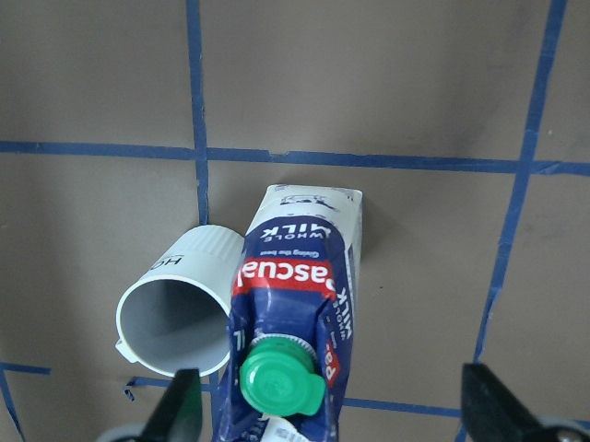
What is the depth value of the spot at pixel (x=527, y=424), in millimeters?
Approximately 110 millimeters.
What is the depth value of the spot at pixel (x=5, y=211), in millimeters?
Approximately 383 millimeters.
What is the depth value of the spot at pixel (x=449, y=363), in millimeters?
Approximately 387 millimeters.
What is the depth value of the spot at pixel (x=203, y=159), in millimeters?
Approximately 343 millimeters.
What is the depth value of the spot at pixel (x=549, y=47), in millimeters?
Approximately 285 millimeters.
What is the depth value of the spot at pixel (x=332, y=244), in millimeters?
Approximately 213 millimeters.
